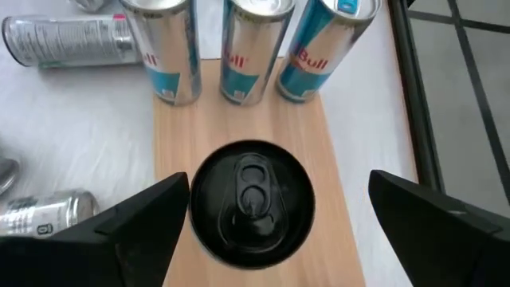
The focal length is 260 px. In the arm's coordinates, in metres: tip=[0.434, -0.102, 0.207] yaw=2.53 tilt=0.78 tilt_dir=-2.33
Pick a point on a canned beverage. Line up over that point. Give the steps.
Canned beverage: at (335, 21)
Where the gripper would land: (275, 190)
Error right in the picture ≈ 0.054 m
Error up in the picture ≈ 0.134 m
Picture right, in the arm's axes = (cos(yaw), sin(yaw)) = (cos(2.53), sin(2.53)) = (-0.819, 0.574)
Picture up, in the arm's axes = (-sin(yaw), cos(yaw)) = (-0.574, -0.819)
Move = error right * picture right + error up * picture up = 0.054 * (-0.819, 0.574) + 0.134 * (-0.574, -0.819) = (-0.121, -0.079) m
Target = tip + move = (0.434, -0.102) + (-0.121, -0.079) = (0.313, -0.181) m
Length of the move = sqrt((-0.121)^2 + (-0.079)^2) = 0.145 m
Lined up to begin with (within 0.02 m)? 0.145 >= 0.02, so no
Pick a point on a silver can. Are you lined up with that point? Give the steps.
Silver can: at (50, 42)
Where the gripper would land: (275, 190)
Error right in the picture ≈ -0.215 m
Error up in the picture ≈ 0.184 m
Picture right, in the arm's axes = (cos(yaw), sin(yaw)) = (cos(2.53), sin(2.53)) = (-0.819, 0.574)
Picture up, in the arm's axes = (-sin(yaw), cos(yaw)) = (-0.574, -0.819)
Move = error right * picture right + error up * picture up = -0.215 * (-0.819, 0.574) + 0.184 * (-0.574, -0.819) = (0.070, -0.274) m
Target = tip + move = (0.434, -0.102) + (0.070, -0.274) = (0.504, -0.376) m
Length of the move = sqrt(0.070^2 + (-0.274)^2) = 0.283 m
Lined up (within 0.02 m)? 0.283 >= 0.02, so no
